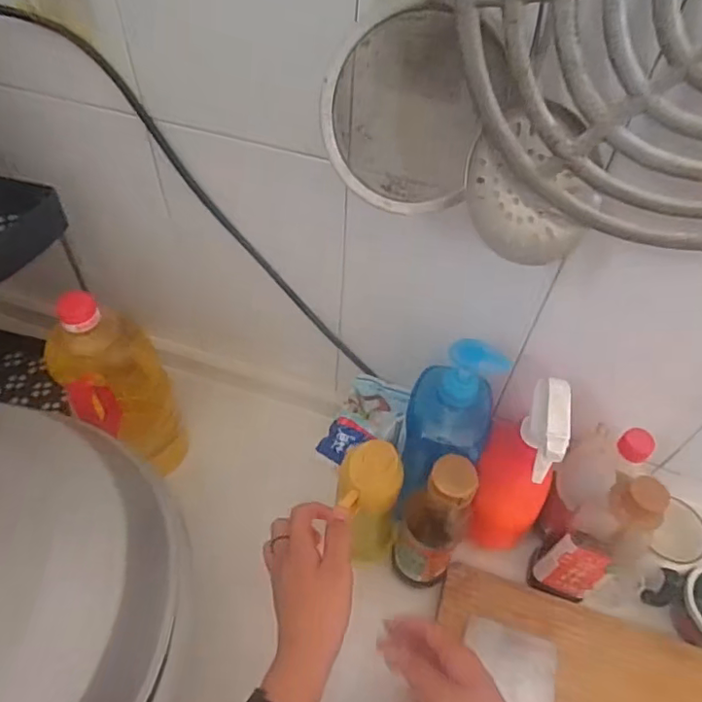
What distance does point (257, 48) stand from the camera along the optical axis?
0.633 m

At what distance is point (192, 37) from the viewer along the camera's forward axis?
1.980 ft

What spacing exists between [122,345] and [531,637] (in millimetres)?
533

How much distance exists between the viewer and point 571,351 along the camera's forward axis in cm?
63.2

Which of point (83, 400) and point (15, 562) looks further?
point (83, 400)

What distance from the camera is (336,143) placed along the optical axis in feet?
1.247

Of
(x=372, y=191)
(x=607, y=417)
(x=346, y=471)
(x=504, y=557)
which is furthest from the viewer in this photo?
(x=504, y=557)

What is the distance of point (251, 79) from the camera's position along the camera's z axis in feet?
2.123

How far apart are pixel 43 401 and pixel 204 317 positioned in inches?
9.75

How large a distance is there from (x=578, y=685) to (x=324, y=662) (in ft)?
1.026

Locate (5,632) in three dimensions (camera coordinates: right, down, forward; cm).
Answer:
(-23.7, 19.3, 38.6)

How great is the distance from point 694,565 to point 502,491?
0.215 metres

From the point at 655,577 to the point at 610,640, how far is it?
0.289ft

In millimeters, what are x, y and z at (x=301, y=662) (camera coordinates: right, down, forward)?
(-38, 239, 430)

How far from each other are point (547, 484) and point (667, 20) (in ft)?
1.469

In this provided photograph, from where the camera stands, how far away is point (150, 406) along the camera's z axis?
0.628m

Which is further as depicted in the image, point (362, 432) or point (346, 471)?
point (362, 432)

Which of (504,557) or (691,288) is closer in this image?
(691,288)

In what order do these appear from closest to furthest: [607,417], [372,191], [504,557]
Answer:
[372,191] → [607,417] → [504,557]

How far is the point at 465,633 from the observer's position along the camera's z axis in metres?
0.606

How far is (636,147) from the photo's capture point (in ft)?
1.163

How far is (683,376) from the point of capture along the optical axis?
1.835ft

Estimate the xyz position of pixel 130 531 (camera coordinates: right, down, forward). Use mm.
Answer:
(-176, 144, 448)
